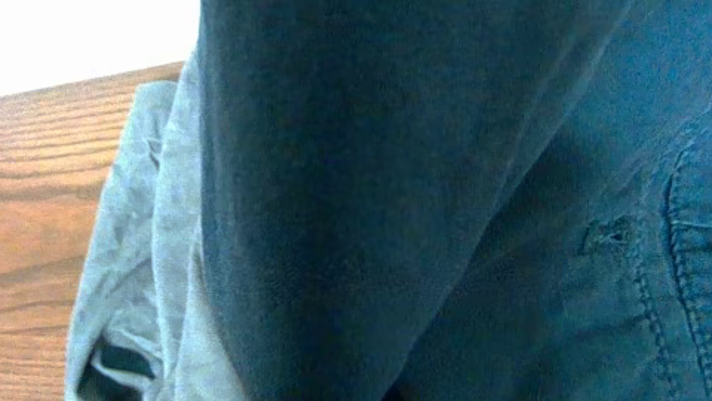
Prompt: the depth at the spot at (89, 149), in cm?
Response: ~29.2cm

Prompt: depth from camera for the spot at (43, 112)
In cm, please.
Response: ~30.8cm

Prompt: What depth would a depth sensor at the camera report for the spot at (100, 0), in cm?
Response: ~22.0cm

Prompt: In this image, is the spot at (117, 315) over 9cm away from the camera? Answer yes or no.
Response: Yes

